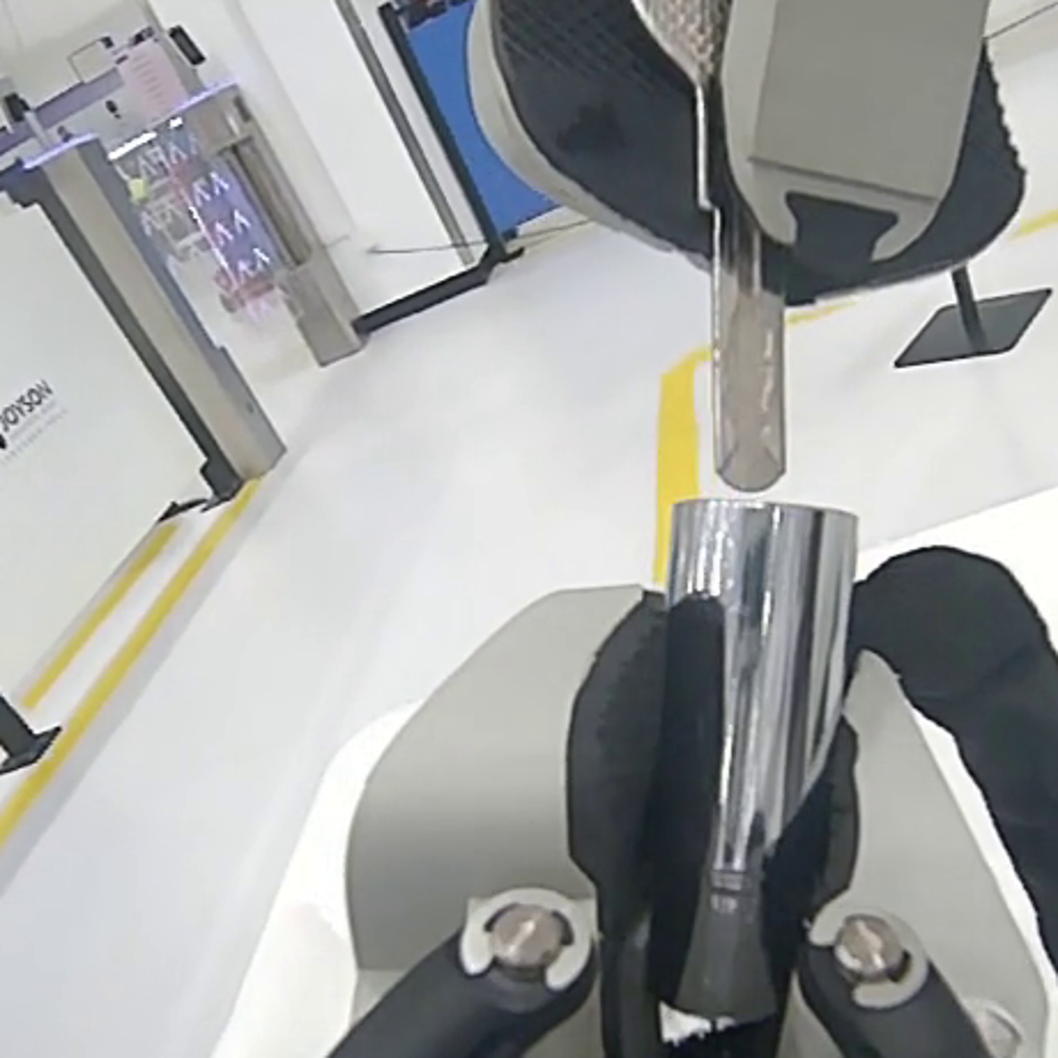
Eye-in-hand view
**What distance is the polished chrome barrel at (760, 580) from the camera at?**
Close to 10.6 centimetres.

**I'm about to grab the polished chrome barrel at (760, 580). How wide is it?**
Probably around 1.6 centimetres.

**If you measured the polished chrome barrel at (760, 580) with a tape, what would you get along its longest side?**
I make the polished chrome barrel at (760, 580) about 4.9 centimetres.

